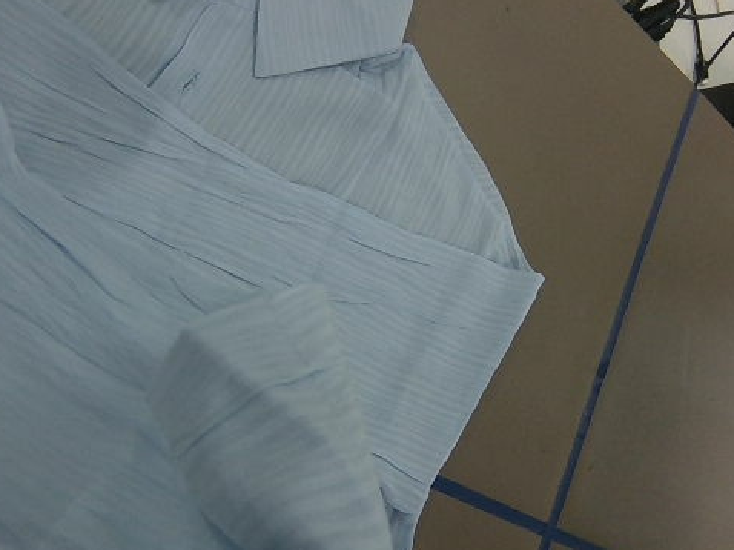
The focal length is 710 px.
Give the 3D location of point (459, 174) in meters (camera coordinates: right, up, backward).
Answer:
(0.062, 0.068, -0.486)

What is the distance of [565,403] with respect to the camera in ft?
1.814

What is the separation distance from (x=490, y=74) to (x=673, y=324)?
0.284 meters

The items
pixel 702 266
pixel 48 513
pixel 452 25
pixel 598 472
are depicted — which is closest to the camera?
pixel 48 513

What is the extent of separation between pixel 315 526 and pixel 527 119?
40.8 centimetres

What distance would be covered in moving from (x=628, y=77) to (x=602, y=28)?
0.047m

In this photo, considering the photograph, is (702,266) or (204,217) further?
(702,266)

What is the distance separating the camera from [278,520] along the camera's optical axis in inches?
7.25

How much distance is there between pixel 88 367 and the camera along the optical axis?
33.3cm

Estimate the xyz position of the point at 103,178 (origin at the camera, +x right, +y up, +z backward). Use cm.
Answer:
(-13.1, 4.8, -34.8)

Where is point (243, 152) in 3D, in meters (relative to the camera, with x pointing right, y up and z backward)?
(-0.069, 0.068, -0.394)

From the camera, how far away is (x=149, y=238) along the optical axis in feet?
1.193

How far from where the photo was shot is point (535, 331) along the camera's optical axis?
0.532 meters

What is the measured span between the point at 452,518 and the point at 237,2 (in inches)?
13.98

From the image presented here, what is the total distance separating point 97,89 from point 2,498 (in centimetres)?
19.5

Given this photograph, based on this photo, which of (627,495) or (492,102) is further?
(627,495)

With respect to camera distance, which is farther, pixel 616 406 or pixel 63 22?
pixel 616 406

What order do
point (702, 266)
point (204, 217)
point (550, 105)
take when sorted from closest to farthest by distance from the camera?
point (204, 217) → point (550, 105) → point (702, 266)

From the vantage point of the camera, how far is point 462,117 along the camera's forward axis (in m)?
0.489

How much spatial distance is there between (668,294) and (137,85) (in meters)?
0.475

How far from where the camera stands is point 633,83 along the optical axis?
1.954ft

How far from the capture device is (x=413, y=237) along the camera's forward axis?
1.521 feet

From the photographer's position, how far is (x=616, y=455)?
59.0 centimetres
